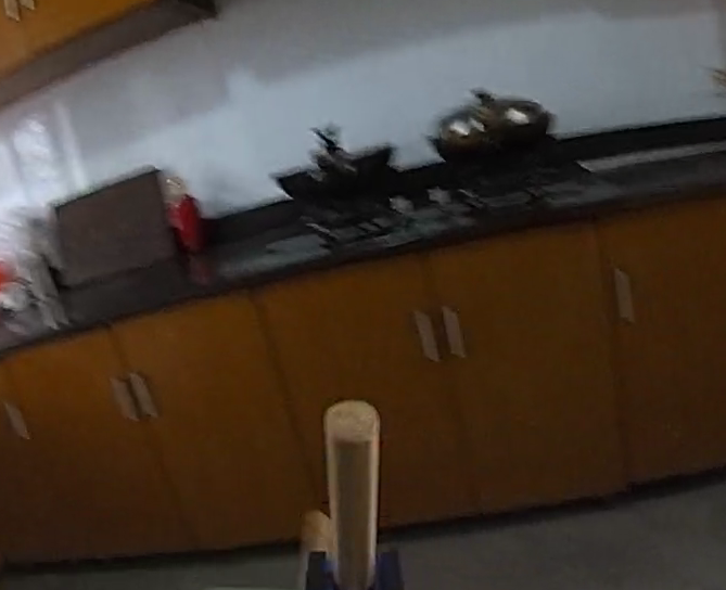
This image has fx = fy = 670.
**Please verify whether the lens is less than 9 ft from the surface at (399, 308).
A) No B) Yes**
B) Yes

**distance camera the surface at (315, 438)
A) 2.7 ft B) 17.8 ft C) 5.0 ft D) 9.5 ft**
C) 5.0 ft

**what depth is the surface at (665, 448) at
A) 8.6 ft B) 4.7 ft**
B) 4.7 ft

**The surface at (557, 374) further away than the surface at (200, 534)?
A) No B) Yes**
A) No

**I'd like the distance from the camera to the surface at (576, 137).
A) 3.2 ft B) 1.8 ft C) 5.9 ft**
C) 5.9 ft

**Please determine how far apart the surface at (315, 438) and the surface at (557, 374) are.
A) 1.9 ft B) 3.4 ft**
A) 1.9 ft

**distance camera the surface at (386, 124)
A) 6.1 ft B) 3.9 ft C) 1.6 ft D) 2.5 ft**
A) 6.1 ft

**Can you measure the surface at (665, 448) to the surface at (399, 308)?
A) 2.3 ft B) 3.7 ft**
A) 2.3 ft

